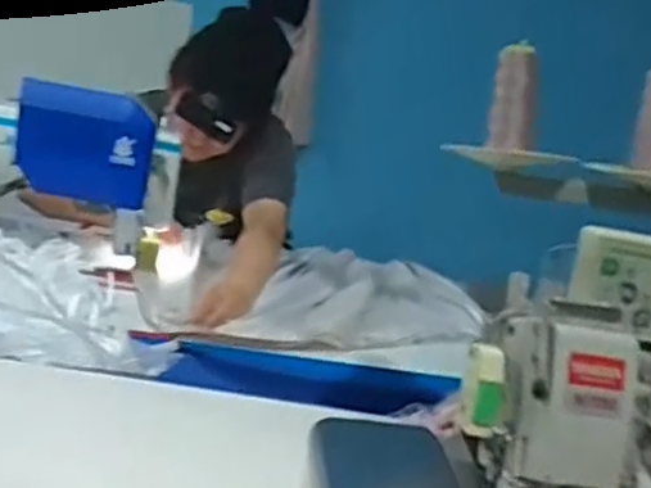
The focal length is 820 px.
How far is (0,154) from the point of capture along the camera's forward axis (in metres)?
1.284

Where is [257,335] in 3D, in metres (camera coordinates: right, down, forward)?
(-0.093, 0.126, 1.122)

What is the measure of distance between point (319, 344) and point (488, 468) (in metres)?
0.658

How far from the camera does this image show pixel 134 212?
4.075ft

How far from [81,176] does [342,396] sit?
49.5cm

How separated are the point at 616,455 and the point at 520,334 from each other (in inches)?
3.28

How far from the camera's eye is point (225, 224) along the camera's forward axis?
1618mm

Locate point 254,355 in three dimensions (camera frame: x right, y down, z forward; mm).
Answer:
(-97, 153, 1123)

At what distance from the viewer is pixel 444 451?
23.11 inches

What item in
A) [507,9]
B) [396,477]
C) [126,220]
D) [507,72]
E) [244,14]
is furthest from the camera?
[507,9]

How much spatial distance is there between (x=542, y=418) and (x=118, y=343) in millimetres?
656

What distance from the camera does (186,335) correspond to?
109.5cm

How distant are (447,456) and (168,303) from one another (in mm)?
700

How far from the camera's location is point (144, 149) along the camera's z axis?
1187 mm

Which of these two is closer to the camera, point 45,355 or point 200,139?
point 45,355

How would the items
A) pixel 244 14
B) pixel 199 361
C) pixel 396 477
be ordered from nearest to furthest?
pixel 396 477, pixel 199 361, pixel 244 14

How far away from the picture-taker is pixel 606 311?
473mm

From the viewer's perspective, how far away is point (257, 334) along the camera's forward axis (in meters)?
1.123

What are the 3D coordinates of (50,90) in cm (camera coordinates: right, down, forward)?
(-38.5, -21.5, 114.2)

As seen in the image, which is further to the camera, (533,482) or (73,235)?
(73,235)

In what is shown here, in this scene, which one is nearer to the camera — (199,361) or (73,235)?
(199,361)

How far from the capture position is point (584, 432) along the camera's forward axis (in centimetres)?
43.6

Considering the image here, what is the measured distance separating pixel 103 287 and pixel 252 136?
0.444 meters
